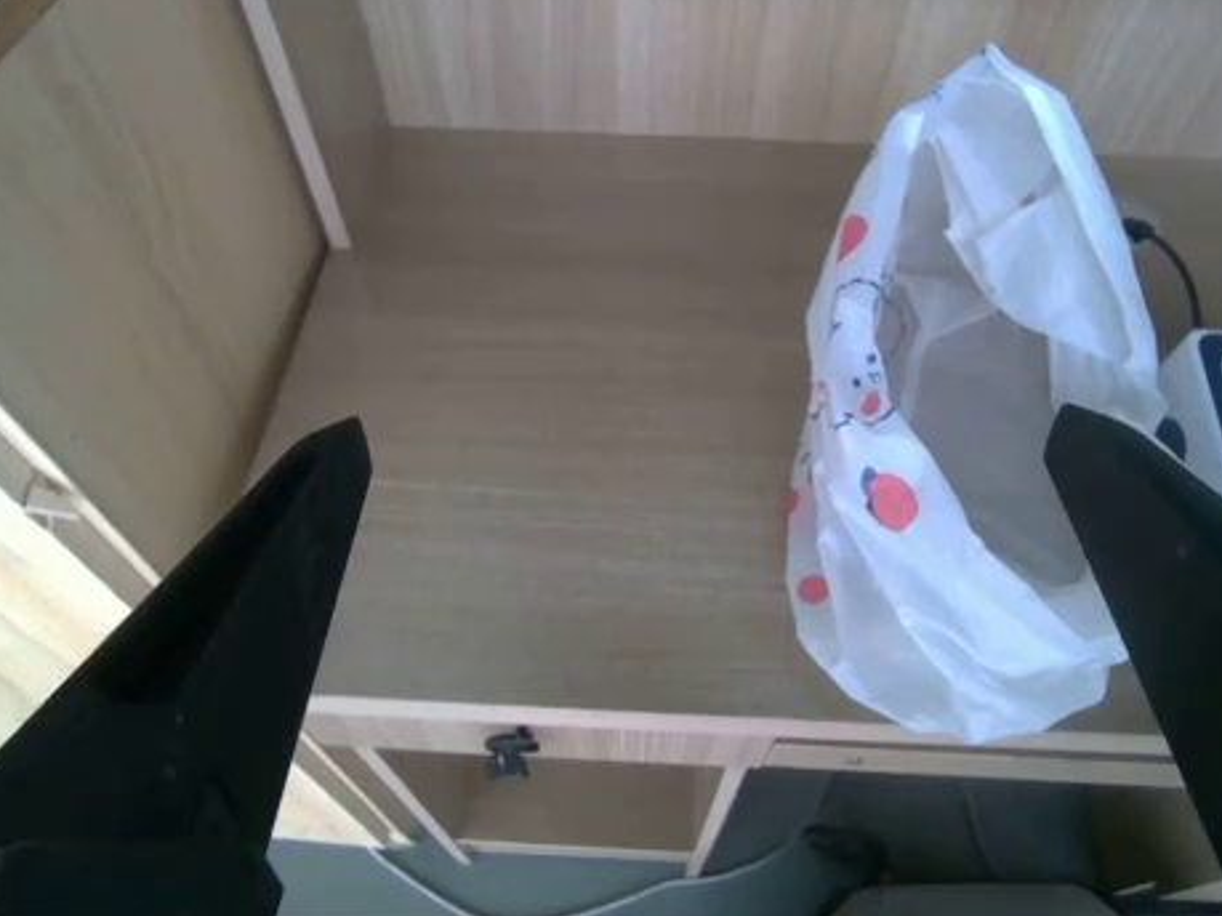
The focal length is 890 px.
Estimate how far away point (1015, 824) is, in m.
1.101
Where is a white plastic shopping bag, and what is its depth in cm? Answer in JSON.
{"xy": [975, 315], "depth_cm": 57.6}
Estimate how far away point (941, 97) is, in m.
0.438
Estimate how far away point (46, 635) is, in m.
0.531
